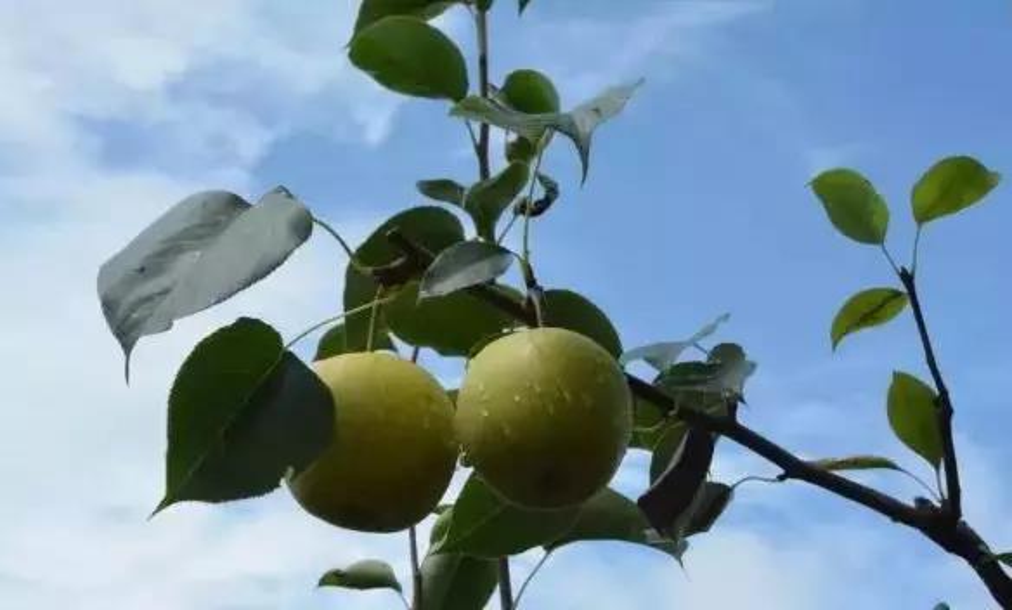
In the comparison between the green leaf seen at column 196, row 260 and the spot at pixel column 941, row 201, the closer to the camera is the green leaf seen at column 196, row 260.
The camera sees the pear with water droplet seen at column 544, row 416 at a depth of 104.6 centimetres.
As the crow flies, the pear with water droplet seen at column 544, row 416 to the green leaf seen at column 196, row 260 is 16.8 centimetres.
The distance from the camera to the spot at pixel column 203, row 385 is 103.2 centimetres.
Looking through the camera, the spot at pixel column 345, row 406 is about 106.7 centimetres away.
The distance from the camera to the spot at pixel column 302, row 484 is 108.3 centimetres.
